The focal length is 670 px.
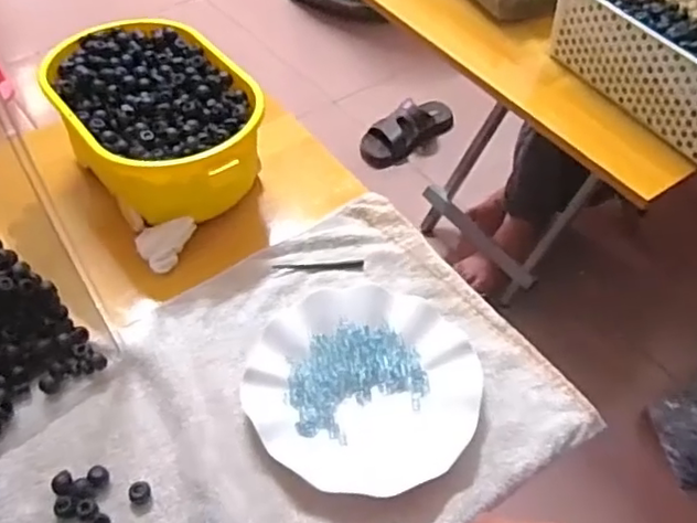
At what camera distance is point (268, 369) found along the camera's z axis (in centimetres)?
54.6

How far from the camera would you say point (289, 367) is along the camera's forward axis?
554 millimetres

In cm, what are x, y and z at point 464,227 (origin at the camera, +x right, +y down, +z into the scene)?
(21.9, -6.3, 126.7)

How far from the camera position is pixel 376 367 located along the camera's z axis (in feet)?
1.853

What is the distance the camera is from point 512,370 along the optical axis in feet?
1.897

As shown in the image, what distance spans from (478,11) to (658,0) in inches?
9.34

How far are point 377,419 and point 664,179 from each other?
46.3 cm

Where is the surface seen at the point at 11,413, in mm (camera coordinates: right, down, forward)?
(-262, 118, 523)

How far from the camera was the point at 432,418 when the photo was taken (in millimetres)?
539

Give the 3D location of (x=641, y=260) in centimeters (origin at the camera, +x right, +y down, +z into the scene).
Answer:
(53.1, -0.1, 122.0)

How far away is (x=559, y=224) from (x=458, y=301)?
0.684 meters

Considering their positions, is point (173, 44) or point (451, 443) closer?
point (451, 443)

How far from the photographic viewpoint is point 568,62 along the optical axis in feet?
2.817

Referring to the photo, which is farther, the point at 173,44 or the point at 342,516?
the point at 173,44

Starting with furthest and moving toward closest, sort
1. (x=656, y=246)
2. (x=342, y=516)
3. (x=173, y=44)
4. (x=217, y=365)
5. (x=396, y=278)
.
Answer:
1. (x=656, y=246)
2. (x=173, y=44)
3. (x=396, y=278)
4. (x=217, y=365)
5. (x=342, y=516)

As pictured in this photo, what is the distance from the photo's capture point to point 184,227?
2.064 feet

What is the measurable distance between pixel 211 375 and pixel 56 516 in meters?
0.150

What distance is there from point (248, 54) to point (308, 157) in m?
1.075

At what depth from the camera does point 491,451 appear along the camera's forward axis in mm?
531

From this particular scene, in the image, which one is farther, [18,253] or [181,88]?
[181,88]

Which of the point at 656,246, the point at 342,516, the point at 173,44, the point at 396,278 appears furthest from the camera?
the point at 656,246

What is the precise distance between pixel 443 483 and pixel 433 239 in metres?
0.872

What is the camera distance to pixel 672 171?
0.770 m
